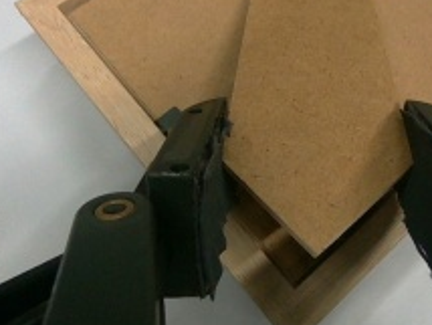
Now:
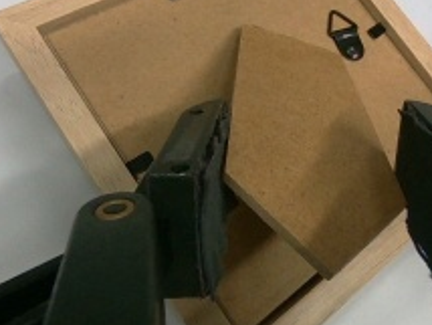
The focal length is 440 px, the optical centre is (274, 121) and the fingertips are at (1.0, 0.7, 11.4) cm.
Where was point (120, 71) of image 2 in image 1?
[140, 35]
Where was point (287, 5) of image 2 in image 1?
out of view
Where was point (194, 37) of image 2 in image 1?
out of view
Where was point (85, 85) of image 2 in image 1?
[109, 53]
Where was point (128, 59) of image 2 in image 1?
[147, 22]
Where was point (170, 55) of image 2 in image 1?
[188, 11]
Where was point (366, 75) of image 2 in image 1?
out of view
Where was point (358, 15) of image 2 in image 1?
out of view
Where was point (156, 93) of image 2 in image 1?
[178, 50]
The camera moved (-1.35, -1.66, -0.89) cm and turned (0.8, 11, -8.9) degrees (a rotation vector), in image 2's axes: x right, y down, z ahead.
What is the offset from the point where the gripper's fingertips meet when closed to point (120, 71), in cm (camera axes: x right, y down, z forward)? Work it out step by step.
Same point in image 1: (140, 35)
Lens distortion: small
With the camera's turn undone = (140, 35) rotated by (-0.8, -11, 8.9) degrees = (58, 7)
Disparity in y = 7 - 71 = -64 px
Pixels from centre = 7 - 121 = -114 px
Depth = (focal length · move down - pixels from centre · move ahead) / disparity = (440 · (-1.66) - (-114) · (-0.89)) / (-64) = (-730.4 - 101.46) / (-64) = -831.86 / (-64) = 13.0 cm
Right of the camera = (x - centre x) · depth / focal length = (120 - 274) · 13.0 / 440 = -4.5 cm
Down from the camera = (y - centre y) · depth / focal length = (71 - 121) · 13.0 / 440 = -1.5 cm
From the fingertips = (right, down, depth) - fingertips = (-4.5, -1.5, 13.0) - (1.0, 0.7, 11.4) = (-5.5, -2.2, 1.6) cm
Between the fingers? no
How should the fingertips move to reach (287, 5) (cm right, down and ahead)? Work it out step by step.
Same point in image 1: out of view, so can't triangulate
Depth ≈ 15.2 cm
Right of the camera = (x - centre x) · depth / focal length = (287 - 274) · 15.2 / 440 = 0.4 cm
Down from the camera = (y - centre y) · depth / focal length = (5 - 121) · 15.2 / 440 = -4.0 cm
From the fingertips = (right, down, depth) - fingertips = (0.4, -4.0, 15.2) - (1.0, 0.7, 11.4) = (-0.6, -4.7, 3.8) cm
Between the fingers? no
